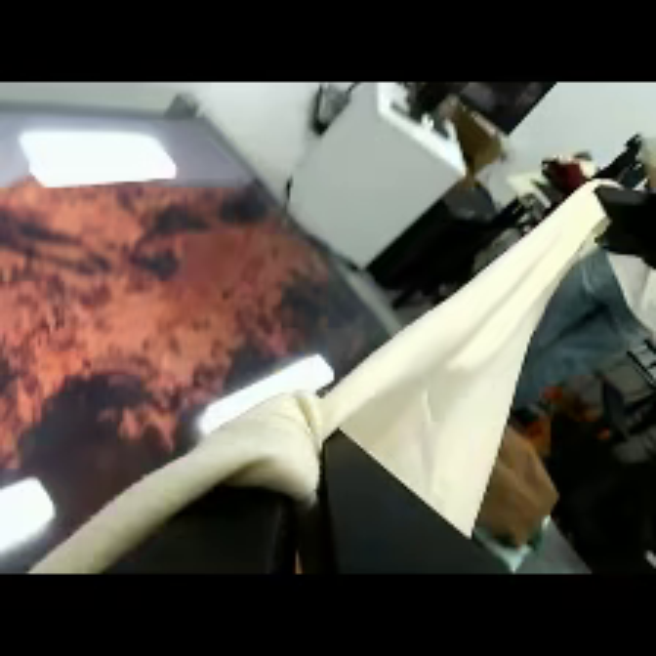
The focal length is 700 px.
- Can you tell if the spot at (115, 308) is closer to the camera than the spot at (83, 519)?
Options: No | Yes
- No
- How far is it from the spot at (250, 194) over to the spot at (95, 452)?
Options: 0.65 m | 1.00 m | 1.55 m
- 0.65 m
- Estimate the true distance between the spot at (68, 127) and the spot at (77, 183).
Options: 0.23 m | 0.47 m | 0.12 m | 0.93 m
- 0.12 m
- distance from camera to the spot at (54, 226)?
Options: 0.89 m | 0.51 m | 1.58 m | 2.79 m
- 0.89 m
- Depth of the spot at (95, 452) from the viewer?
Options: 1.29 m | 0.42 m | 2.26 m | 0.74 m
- 0.74 m
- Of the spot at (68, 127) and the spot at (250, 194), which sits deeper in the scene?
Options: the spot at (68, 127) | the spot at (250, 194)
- the spot at (250, 194)
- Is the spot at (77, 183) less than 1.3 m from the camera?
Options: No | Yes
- Yes
